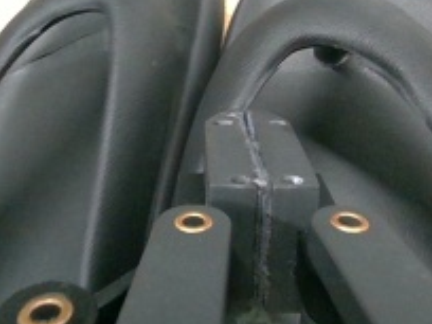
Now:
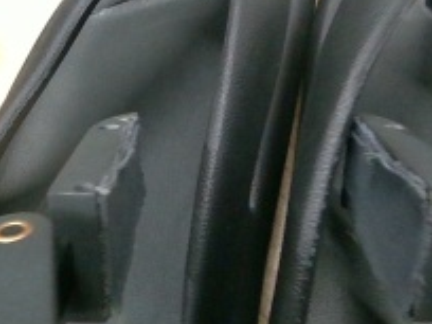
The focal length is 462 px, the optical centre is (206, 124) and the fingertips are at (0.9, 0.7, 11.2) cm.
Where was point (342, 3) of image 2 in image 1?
[227, 68]
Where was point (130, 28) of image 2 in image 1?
[51, 82]
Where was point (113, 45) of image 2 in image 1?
[35, 100]
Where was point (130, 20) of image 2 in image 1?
[51, 73]
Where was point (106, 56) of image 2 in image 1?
[29, 112]
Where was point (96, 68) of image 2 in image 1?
[24, 125]
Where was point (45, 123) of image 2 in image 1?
out of view
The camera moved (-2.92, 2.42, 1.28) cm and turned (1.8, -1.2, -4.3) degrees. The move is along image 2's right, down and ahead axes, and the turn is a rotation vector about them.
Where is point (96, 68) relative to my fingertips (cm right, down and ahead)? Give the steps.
Match in image 1: (24, 125)
Lens distortion: small
Corrected for the turn = (24, 125) rotated by (-1.8, 1.2, 4.3) degrees = (35, 126)
Parallax in x = 35 - 96 = -61 px
Pixels from centre = 35 - 206 = -171 px
Depth = (focal length × move right - pixels from centre × move ahead) / parallax = (462 × (-2.92) - (-171) × 1.28) / (-61) = (-1349.04 - (-218.88)) / (-61) = -1130.16 / (-61) = 18.5 cm
Right of the camera = (x - centre x) × depth / focal length = (96 - 206) × 18.5 / 462 = -4.4 cm
Down from the camera = (y - centre y) × depth / focal length = (68 - 124) × 18.5 / 462 = -2.2 cm
From the fingertips = (right, down, depth) - fingertips = (-4.4, -2.2, 18.5) - (0.9, 0.7, 11.2) = (-5.3, -2.9, 7.3) cm
Between the fingers? no
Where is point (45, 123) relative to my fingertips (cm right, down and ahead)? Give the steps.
Match in image 1: out of view, so can't triangulate
Depth by eye ≈ 17.8 cm
Right of the camera = (x - centre x) × depth / focal length = (45 - 206) × 17.8 / 462 = -6.2 cm
Down from the camera = (y - centre y) × depth / focal length = (123 - 124) × 17.8 / 462 = 0.0 cm
From the fingertips = (right, down, depth) - fingertips = (-6.2, 0.0, 17.8) - (0.9, 0.7, 11.2) = (-7.1, -0.7, 6.6) cm
Between the fingers? no
